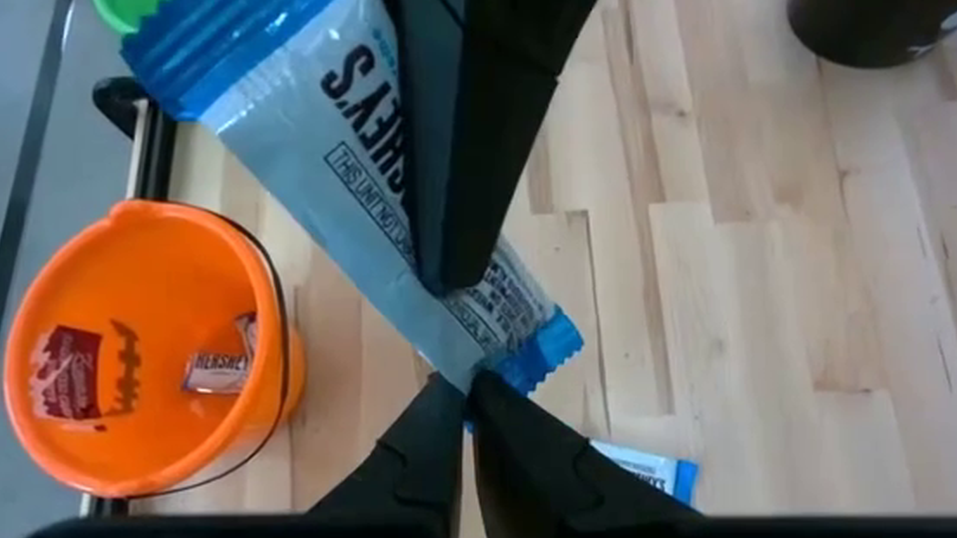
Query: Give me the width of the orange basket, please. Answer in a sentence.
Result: It measures about 17.1 cm.
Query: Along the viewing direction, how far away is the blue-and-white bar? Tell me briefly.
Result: 8.8 cm from the camera.
